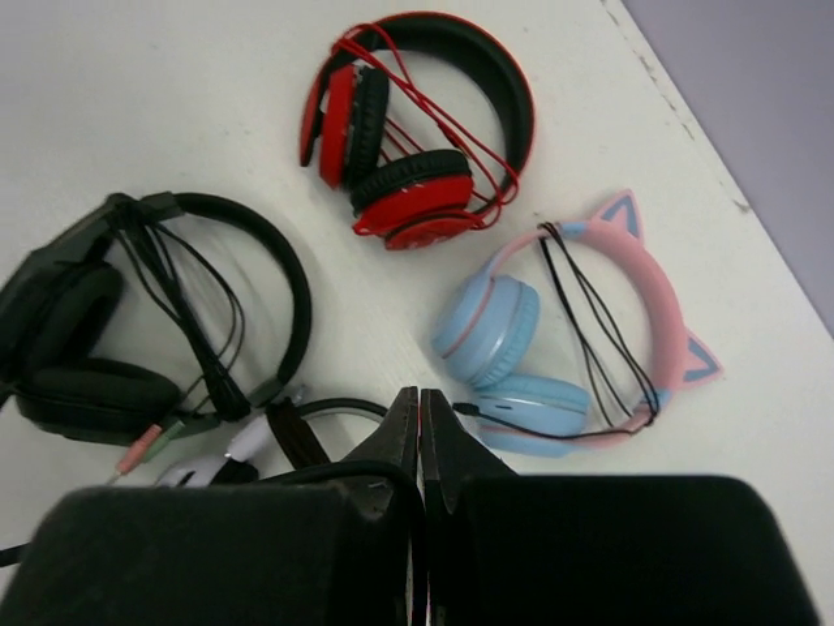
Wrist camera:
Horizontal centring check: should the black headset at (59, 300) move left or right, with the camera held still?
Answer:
Right
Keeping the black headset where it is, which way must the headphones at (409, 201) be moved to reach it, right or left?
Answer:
Left
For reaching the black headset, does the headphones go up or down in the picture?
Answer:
Down
